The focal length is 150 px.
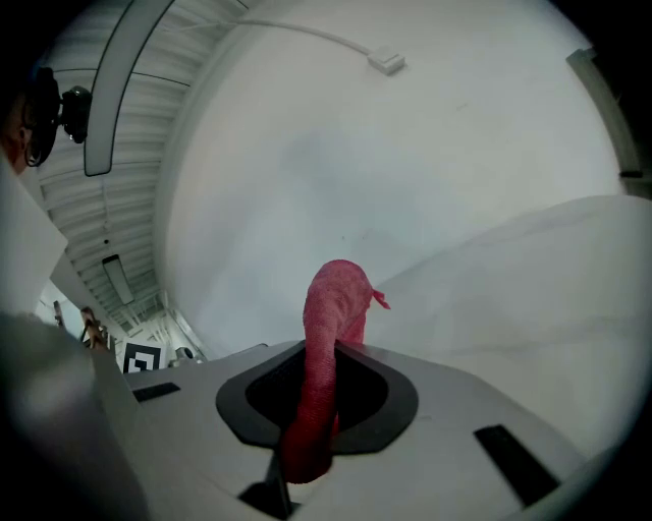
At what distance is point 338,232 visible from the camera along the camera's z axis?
52.1cm

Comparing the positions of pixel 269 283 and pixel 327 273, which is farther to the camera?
pixel 269 283

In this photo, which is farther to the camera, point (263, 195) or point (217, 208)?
point (217, 208)

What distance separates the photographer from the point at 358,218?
47.9cm

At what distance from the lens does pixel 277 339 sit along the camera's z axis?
897mm

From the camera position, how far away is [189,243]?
89.7cm

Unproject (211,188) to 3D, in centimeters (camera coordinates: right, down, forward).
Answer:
(-62.2, -39.9, 67.9)

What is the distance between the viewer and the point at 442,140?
301mm

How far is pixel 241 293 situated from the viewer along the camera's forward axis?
885 mm

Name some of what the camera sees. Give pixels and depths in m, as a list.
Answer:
- cloth (329, 350): 0.085 m

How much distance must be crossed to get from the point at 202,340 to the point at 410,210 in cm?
199.0

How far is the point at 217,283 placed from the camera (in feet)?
3.137

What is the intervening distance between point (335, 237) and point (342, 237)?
1.02 inches

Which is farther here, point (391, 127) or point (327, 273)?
point (391, 127)

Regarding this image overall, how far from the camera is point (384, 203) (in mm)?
432

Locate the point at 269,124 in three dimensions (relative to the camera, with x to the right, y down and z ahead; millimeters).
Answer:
(-217, -532, 459)

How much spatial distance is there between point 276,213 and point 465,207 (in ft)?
2.128

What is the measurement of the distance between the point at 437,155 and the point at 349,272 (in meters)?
0.470
